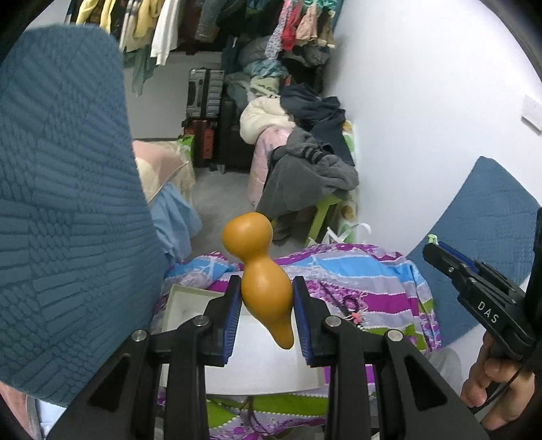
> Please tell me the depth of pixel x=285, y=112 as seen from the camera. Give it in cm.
Maybe 106.0 centimetres.
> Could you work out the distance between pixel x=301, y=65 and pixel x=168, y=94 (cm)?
About 133.5 centimetres apart.
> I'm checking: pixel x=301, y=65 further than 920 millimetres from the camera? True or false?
True.
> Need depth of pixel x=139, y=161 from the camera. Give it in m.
I'd estimate 0.378 metres.
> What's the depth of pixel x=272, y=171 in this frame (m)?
Depth: 1.014 metres.
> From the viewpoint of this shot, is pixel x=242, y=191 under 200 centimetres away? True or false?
True.
